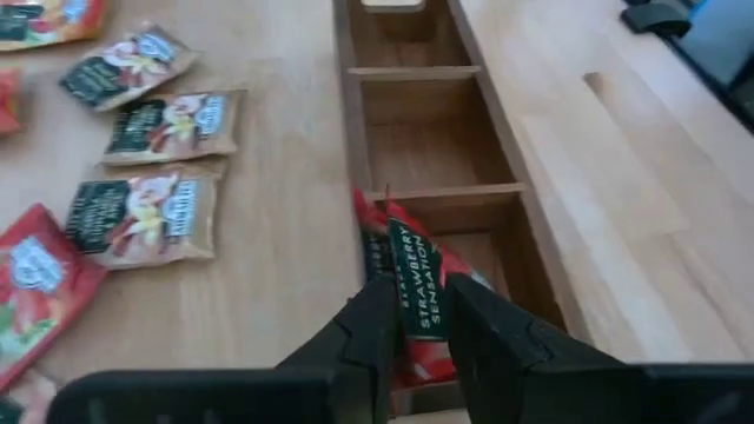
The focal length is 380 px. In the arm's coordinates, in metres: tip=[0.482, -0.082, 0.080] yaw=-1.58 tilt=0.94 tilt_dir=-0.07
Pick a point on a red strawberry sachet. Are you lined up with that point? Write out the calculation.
Red strawberry sachet: pixel (412, 289)
Going straight down, the gripper lands at: (411, 292)
Gap right in the image ≈ 0.000 m
Gap up in the image ≈ 0.001 m
Image right, in the arm's axes = (cos(yaw), sin(yaw)) = (cos(-1.58), sin(-1.58)) = (-0.009, -1.000)
Image up, in the arm's axes = (-sin(yaw), cos(yaw)) = (1.000, -0.009)
Move = gap right · image right + gap up · image up = 0.000 · (-0.009, -1.000) + 0.001 · (1.000, -0.009) = (0.001, 0.000) m
New position = tip + move = (0.482, -0.082) + (0.001, 0.000) = (0.483, -0.082) m
Length of the move = √(0.001² + 0.000²) = 0.001 m
Lined up (within 0.02 m)? 0.001 < 0.02, so yes
